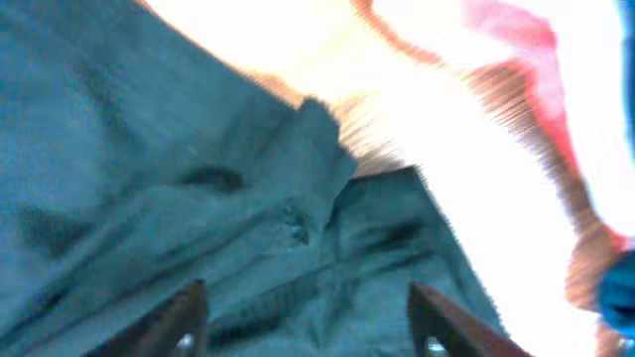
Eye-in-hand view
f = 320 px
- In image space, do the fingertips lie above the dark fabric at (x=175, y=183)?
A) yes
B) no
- B
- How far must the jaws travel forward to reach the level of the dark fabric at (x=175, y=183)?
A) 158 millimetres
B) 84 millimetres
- B
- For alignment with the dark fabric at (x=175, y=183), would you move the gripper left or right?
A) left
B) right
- A
